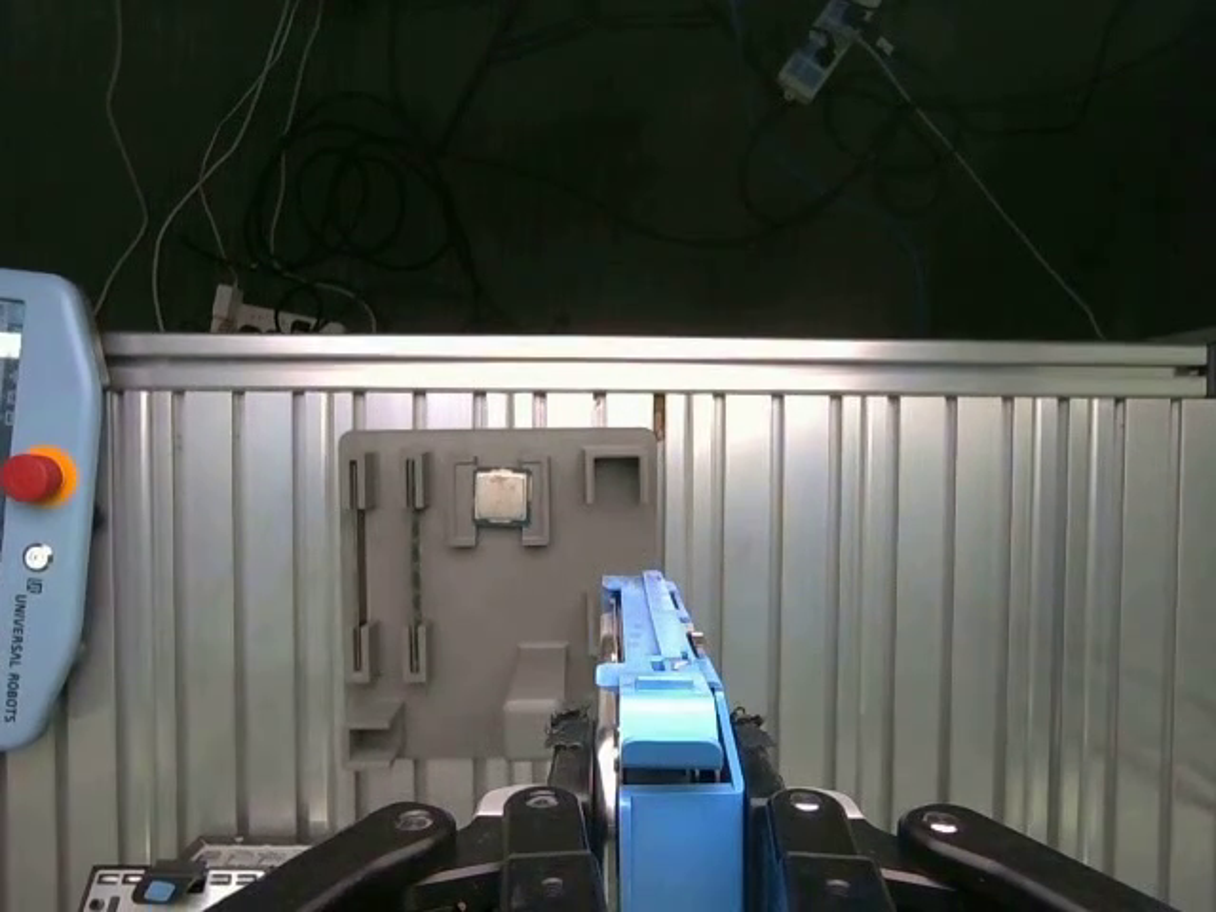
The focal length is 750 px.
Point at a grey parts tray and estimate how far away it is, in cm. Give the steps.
Position in the image: (483, 536)
Opposite edges: (499, 432), (502, 755)
Size in pixels = sqrt((502 - 499)**2 + (755 - 432)**2) = 323 px
Actual size ~ 21.3 cm
Depth = focal length * actual size / size in pixels = 750 * 21.3 / 323 = 49.5 cm
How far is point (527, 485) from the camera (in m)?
0.478
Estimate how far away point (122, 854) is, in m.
0.499
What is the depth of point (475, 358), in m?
0.495
